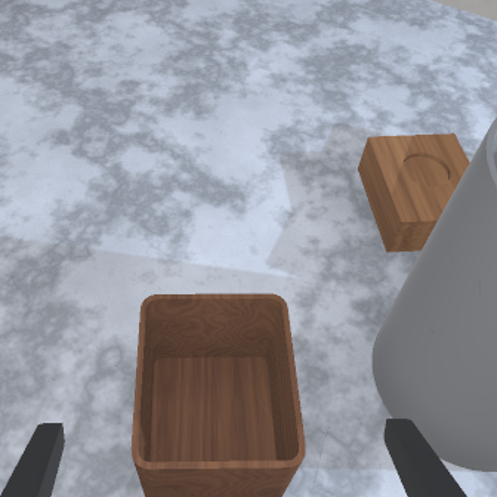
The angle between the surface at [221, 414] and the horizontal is 0°.
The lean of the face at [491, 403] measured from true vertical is 1°.
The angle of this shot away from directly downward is 36°.
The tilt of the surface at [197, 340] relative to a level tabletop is 90°.
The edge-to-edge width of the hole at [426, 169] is 1.1 inches.
